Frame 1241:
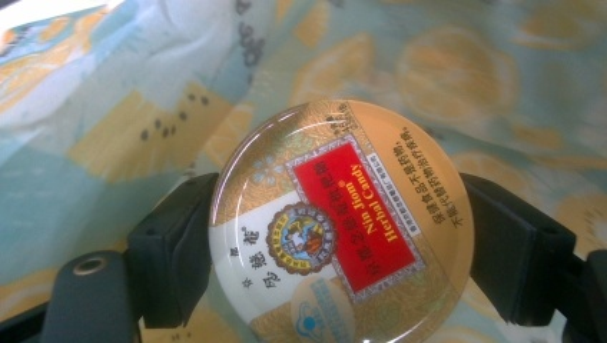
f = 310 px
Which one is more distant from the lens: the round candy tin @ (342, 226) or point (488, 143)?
point (488, 143)
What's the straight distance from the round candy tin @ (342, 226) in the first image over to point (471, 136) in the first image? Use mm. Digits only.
136
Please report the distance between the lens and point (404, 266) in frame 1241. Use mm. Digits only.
70
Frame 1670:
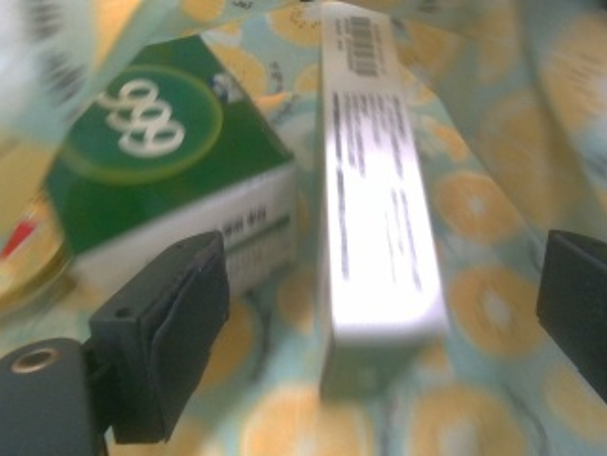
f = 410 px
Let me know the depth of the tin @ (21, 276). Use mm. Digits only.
196
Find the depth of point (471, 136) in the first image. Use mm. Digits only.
172
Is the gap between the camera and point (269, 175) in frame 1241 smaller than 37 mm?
No.
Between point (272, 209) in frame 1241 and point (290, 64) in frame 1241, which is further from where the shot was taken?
point (290, 64) in frame 1241
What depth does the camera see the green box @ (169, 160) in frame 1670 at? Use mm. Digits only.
147
